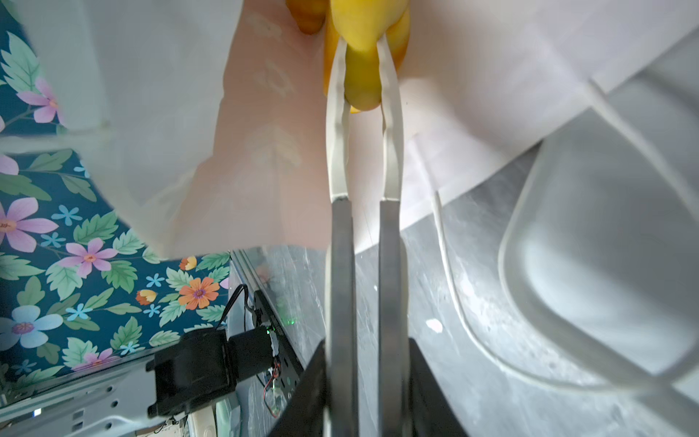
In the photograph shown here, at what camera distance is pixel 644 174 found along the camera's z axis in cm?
9.6

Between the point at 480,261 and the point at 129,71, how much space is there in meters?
0.174

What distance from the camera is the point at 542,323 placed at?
122mm

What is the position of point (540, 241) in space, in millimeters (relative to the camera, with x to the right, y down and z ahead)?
(89, 15, 125)

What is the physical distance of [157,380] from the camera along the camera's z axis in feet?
0.970

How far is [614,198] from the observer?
10.3 centimetres

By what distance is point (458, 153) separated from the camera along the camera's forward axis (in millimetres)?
153

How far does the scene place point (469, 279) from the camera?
0.158 metres

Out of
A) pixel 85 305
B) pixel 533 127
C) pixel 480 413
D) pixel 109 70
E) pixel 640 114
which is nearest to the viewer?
pixel 109 70

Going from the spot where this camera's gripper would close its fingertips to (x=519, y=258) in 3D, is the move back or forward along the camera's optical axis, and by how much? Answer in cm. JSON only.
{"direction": "forward", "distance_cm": 3.6}

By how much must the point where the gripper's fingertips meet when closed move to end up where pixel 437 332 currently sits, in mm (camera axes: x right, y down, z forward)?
(54, 32, 84)

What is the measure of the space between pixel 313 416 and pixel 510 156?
13.9cm

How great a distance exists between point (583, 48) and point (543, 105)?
0.077 feet

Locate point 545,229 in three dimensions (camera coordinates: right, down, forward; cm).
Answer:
(9.0, 0.9, 12.3)

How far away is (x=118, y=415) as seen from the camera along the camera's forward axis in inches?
10.69

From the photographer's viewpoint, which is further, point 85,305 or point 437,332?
point 85,305

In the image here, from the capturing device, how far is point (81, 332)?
0.508 m

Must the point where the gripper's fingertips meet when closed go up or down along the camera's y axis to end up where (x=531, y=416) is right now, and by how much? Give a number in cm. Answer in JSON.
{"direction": "down", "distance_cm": 5.6}

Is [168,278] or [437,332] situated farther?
[168,278]

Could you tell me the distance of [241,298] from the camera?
0.568 m

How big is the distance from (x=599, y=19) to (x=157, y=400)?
48.1cm

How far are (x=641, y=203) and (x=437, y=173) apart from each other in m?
0.095

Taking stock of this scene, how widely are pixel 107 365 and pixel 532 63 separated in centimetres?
88.5

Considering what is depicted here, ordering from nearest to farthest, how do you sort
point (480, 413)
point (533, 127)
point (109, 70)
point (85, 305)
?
point (109, 70), point (533, 127), point (480, 413), point (85, 305)

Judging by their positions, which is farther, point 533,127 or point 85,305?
point 85,305

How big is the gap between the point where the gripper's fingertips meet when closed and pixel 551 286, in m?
0.099

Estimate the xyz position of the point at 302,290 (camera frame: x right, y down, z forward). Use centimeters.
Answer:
(-8.6, 10.4, 34.1)
